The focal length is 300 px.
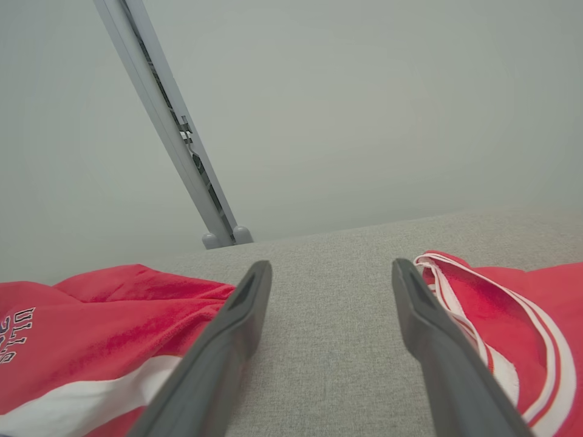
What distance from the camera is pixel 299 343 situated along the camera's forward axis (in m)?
0.244

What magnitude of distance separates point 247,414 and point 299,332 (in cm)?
7.0

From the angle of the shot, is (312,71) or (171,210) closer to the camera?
(312,71)

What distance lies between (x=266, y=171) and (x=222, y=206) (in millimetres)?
149

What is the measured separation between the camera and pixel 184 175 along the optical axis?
2.242 ft

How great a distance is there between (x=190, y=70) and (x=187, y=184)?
23.8cm

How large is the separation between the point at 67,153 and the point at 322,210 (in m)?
0.554

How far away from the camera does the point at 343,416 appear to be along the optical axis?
0.611 ft

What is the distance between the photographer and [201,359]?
0.070m

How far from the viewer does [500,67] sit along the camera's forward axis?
47.1 cm

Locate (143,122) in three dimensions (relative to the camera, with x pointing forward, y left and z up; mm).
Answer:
(622, 288, 188)

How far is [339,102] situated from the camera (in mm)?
552

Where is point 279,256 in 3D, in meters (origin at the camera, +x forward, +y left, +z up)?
(0.372, 0.014, -0.047)

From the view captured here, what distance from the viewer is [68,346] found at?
223mm

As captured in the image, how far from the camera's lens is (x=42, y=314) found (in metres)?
0.255

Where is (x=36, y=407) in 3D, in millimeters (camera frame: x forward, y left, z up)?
(185, 148, -110)

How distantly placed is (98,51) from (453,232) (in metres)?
0.651

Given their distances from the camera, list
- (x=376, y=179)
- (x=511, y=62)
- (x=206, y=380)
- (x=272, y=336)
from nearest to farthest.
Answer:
(x=206, y=380)
(x=272, y=336)
(x=511, y=62)
(x=376, y=179)

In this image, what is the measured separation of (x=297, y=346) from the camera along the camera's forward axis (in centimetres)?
24.1

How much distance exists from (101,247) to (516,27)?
100.4cm

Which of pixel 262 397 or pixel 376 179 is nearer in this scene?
pixel 262 397

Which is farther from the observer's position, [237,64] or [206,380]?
[237,64]

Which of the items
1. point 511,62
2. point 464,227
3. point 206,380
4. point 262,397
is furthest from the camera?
point 511,62
